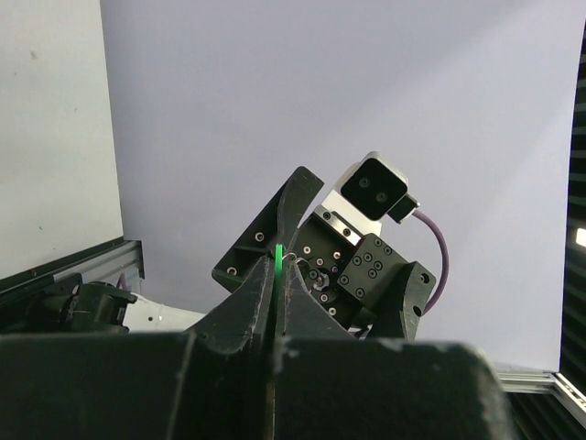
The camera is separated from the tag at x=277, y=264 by 13.5 cm.
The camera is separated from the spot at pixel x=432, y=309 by 78.4 cm.
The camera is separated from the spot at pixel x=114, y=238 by 74.1 cm.
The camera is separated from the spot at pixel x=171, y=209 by 80.6 cm.
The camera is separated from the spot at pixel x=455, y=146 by 71.4 cm.
